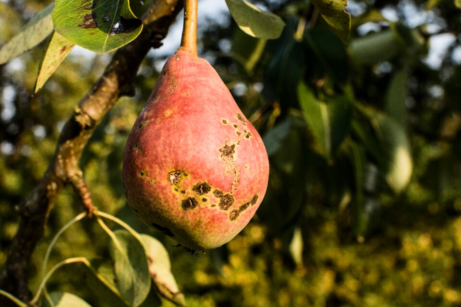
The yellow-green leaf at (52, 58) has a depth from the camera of 0.280 m.
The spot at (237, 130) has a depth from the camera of 0.255 m.
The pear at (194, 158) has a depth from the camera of 0.244 m.
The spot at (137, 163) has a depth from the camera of 0.250 m.
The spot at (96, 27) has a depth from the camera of 0.256 m.
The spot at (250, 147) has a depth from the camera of 0.255 m.
